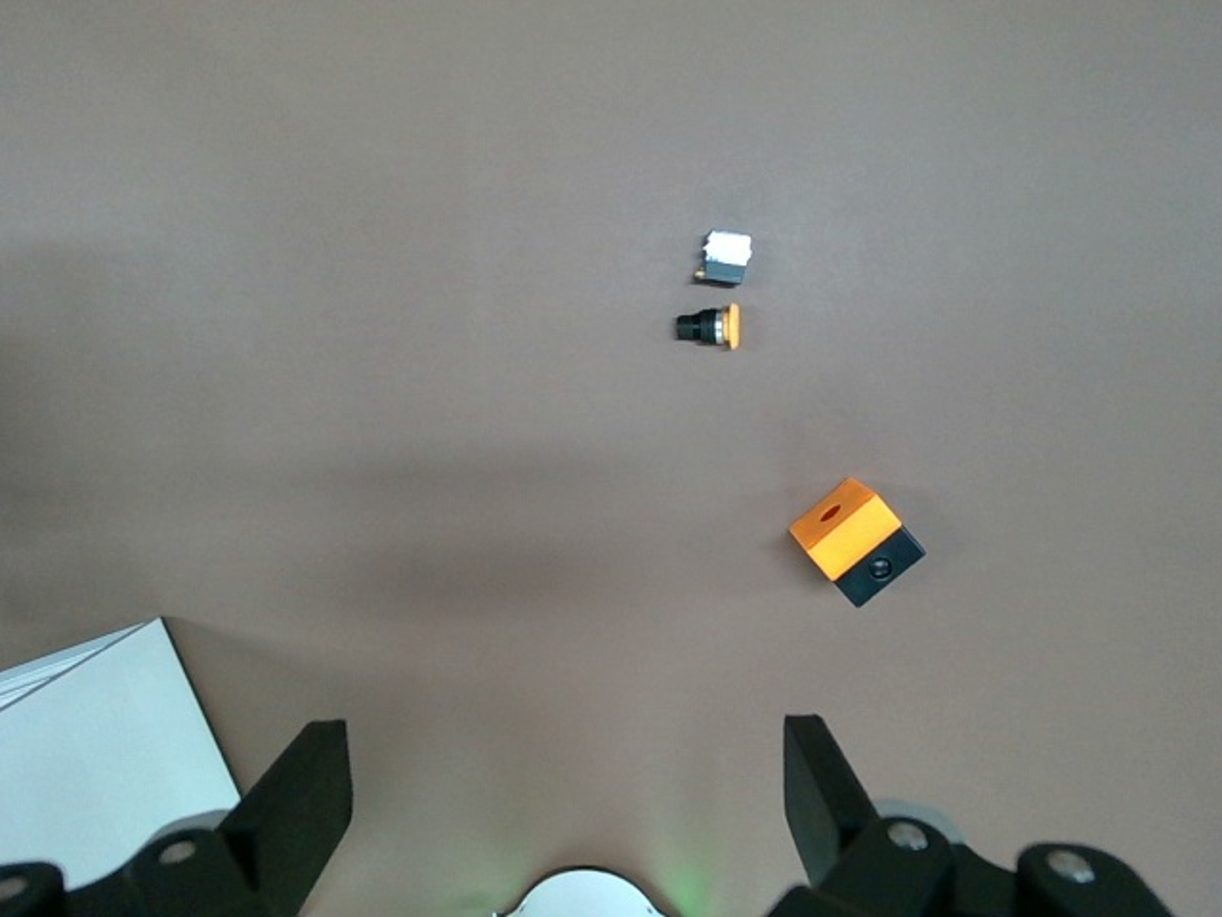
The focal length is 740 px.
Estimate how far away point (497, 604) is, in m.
0.679
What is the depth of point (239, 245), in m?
0.630
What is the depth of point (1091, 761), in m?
0.690
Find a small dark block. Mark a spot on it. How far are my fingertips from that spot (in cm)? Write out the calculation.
Where the fingertips would meet: at (566, 730), depth ≈ 16.4 cm
Small dark block: at (902, 549), depth ≈ 58.4 cm
Ahead = object depth - fingertip depth = 58.4 - 16.4 = 42.0 cm
Right of the fingertips ≈ 23.8 cm
Down from the fingertips ≈ 1.0 cm
Distance = sqrt(ahead^2 + right^2 + down^2) = sqrt(42.0^2 + 23.8^2 + 1.0^2) = 48.3 cm
